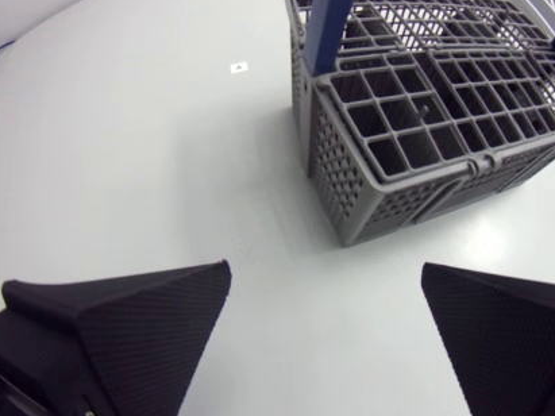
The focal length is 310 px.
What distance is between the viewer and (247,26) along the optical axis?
326 millimetres

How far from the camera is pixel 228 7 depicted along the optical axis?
34.6 centimetres

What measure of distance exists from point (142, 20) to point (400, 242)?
1.437 ft

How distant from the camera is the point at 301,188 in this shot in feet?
0.812

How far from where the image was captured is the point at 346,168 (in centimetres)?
14.5

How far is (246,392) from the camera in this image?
196 millimetres

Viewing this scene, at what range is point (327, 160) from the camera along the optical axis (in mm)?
176

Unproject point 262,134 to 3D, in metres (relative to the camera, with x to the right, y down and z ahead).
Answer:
(-0.014, -0.065, 0.268)

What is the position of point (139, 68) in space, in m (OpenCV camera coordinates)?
(-0.171, -0.161, 0.314)

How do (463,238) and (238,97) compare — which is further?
(238,97)

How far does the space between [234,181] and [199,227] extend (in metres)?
0.048

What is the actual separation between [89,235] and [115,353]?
0.786 feet

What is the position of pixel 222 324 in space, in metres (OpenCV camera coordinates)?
(-0.043, 0.086, 0.215)

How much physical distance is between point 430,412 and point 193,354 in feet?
0.665

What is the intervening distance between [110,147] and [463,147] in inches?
11.95

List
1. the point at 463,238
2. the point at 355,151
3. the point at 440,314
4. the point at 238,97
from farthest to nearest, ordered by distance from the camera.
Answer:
the point at 238,97 > the point at 463,238 > the point at 355,151 > the point at 440,314

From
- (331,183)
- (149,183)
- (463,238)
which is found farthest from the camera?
(149,183)

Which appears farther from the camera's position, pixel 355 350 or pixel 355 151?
pixel 355 350

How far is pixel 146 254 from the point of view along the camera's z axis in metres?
0.237

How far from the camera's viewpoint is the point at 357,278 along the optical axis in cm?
22.0

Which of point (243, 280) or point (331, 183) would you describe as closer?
point (331, 183)

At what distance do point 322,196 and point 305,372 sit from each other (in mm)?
132

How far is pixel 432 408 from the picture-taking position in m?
0.177
